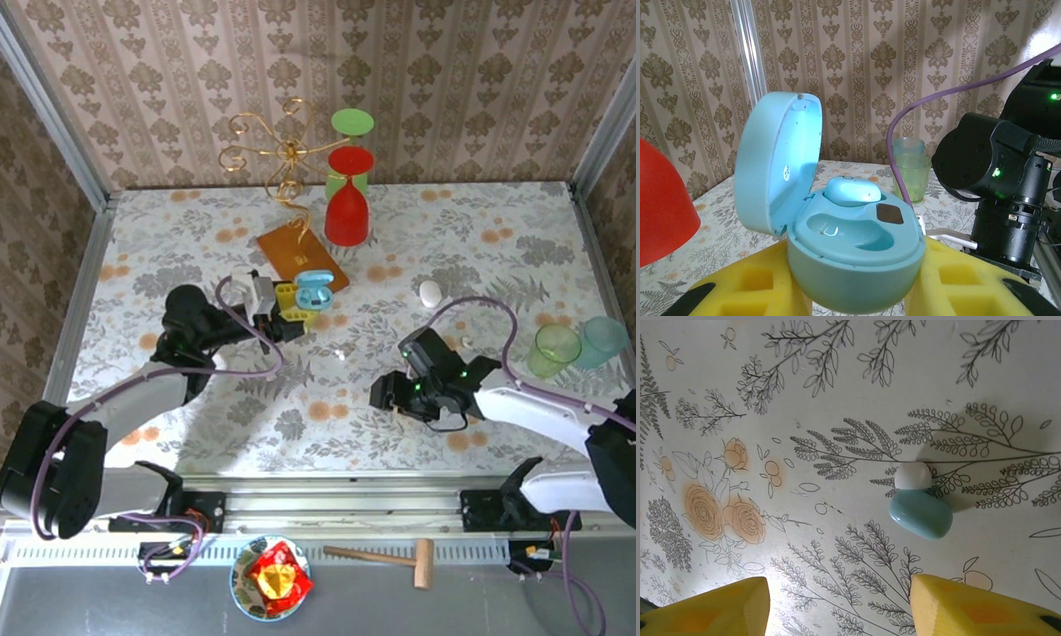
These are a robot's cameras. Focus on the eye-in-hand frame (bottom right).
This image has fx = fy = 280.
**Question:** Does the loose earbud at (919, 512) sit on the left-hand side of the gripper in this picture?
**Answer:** no

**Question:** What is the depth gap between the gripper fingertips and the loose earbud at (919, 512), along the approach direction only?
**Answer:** Still 11mm.

